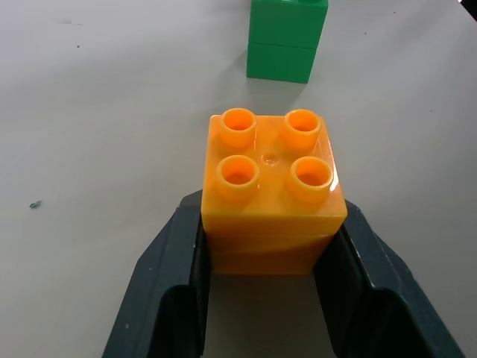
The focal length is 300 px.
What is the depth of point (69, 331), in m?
0.081
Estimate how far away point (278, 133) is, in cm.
8.1
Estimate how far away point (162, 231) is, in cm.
7.0
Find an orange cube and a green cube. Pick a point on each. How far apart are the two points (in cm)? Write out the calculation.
Orange cube: pixel (272, 187), depth ≈ 6.9 cm
Green cube: pixel (287, 38), depth ≈ 12.9 cm
Gap across the image ≈ 6.6 cm
Depth gap = 12.9 − 6.9 = 6.0 cm
Total distance = √(gap across the image² + depth gap²) = √(6.6² + 6.0²) = 8.9 cm
